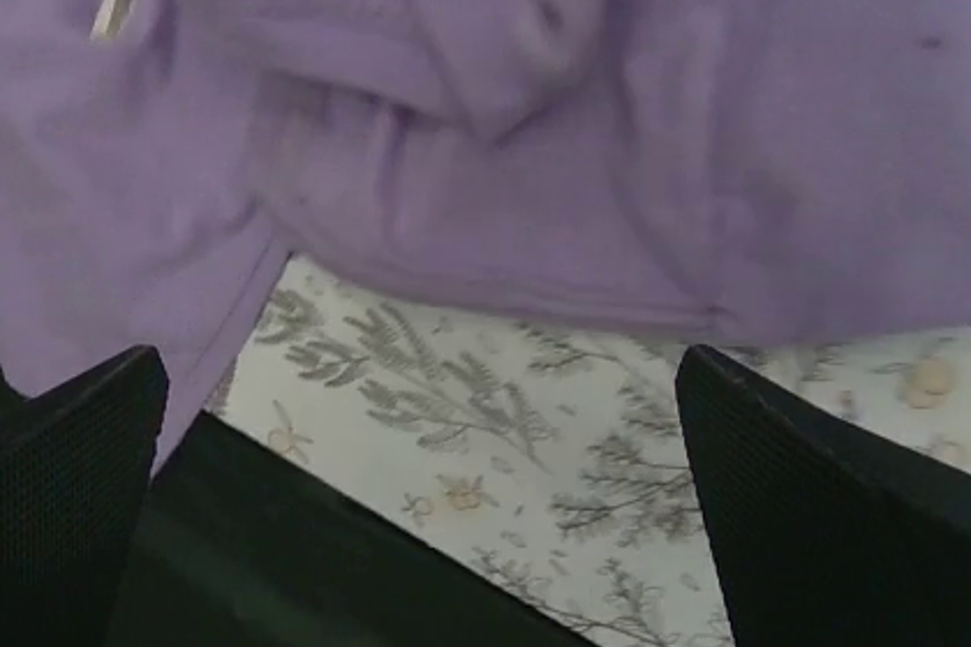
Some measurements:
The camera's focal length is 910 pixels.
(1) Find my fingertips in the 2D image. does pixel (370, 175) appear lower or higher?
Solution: higher
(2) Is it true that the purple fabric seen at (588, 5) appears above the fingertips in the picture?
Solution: yes
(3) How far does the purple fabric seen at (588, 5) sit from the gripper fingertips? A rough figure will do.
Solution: 10 cm
